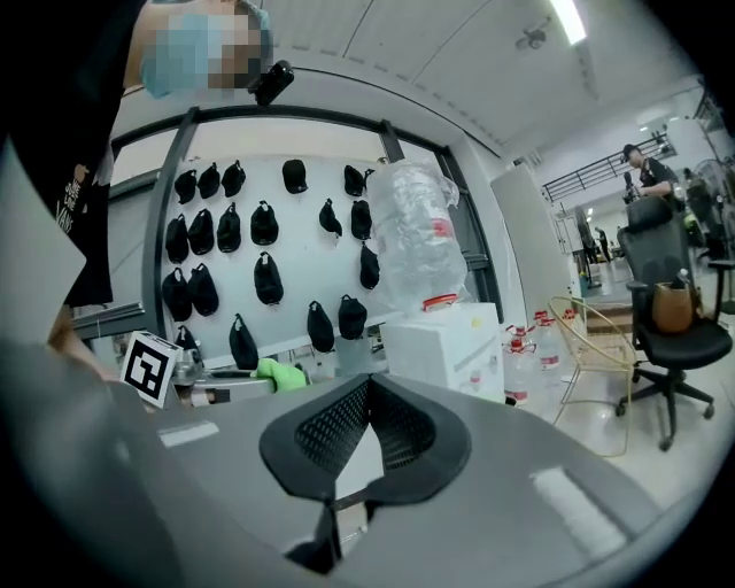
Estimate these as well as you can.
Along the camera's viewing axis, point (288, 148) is 0.94m out.
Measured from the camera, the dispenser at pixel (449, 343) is 0.37m away.
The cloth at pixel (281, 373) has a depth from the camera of 0.20m.
